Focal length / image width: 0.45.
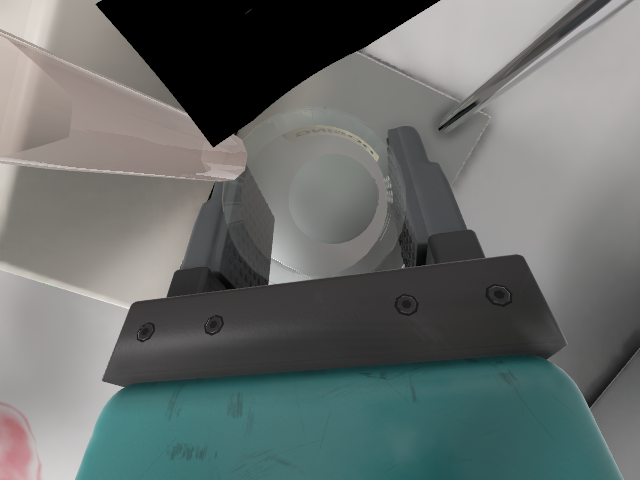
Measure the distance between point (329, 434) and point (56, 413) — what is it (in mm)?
308

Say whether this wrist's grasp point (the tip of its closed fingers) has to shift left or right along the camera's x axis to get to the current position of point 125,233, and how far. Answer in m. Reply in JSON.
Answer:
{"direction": "left", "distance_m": 0.085}

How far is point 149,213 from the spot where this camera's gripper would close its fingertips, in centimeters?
8.1

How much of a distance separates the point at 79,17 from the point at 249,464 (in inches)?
4.21

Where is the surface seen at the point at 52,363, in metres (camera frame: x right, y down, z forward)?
(-0.210, 0.097, 0.236)

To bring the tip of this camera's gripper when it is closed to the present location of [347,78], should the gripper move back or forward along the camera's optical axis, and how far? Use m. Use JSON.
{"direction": "forward", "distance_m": 0.038}

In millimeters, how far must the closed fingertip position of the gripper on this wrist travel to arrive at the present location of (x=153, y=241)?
92

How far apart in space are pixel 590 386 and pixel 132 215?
0.267 m

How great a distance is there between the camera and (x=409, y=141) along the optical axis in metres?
0.101

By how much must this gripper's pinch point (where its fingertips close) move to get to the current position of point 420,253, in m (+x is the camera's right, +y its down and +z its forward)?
(0.026, 0.029, -0.047)

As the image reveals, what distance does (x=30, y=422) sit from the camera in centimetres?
24.9

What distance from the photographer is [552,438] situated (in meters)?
0.045

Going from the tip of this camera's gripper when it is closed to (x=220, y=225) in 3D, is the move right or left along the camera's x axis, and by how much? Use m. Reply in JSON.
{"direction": "left", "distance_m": 0.034}

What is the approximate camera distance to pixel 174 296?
0.254 feet

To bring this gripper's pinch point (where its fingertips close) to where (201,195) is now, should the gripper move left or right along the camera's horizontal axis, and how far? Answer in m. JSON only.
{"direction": "left", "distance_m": 0.070}

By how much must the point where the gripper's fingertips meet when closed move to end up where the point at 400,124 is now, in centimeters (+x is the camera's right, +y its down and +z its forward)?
(4.4, -3.9, 3.8)

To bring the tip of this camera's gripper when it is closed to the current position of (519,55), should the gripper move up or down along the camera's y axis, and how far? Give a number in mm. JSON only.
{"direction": "up", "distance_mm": 23}

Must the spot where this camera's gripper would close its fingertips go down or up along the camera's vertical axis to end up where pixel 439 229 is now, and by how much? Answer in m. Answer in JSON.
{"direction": "down", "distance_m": 0.023}

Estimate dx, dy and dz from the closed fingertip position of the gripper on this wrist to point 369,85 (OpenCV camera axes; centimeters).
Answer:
(2.6, -6.0, 3.7)

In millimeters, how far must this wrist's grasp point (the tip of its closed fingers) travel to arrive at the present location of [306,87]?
75
